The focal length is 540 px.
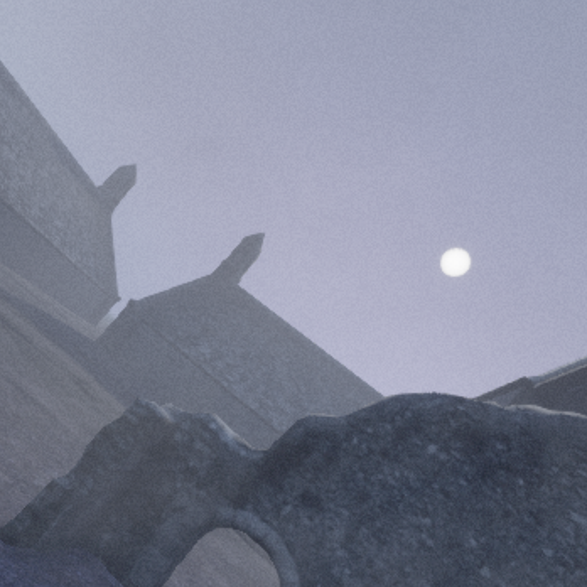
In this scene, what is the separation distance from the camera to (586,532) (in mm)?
5126

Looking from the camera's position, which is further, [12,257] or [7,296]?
[12,257]

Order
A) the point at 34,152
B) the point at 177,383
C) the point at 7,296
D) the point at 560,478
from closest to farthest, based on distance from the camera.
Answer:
1. the point at 560,478
2. the point at 7,296
3. the point at 177,383
4. the point at 34,152

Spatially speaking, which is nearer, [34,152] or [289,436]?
[289,436]

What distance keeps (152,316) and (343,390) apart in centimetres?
1277

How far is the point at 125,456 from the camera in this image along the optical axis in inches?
192

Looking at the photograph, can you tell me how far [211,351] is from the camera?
31.3 metres

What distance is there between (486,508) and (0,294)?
18093 mm

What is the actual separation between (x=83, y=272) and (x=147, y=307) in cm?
1015

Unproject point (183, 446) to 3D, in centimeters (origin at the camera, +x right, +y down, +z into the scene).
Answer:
(-122, 168, 562)

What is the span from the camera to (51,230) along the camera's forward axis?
34.6 meters

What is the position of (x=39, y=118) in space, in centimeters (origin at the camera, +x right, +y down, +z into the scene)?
(-1736, -1160, 3629)

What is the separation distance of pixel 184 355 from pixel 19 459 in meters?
24.2

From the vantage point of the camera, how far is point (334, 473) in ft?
18.1

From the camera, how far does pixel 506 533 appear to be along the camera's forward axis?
5.16 meters

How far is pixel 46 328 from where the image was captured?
19468 millimetres

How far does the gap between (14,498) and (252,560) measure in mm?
6926

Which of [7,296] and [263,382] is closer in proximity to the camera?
[7,296]

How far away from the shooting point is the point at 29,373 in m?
10.7

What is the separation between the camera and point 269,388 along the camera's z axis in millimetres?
30935

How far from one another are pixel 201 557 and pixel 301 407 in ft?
75.0

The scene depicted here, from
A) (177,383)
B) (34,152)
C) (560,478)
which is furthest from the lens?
(34,152)

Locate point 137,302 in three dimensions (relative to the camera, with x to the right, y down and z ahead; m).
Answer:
(-9.45, 0.69, 31.40)
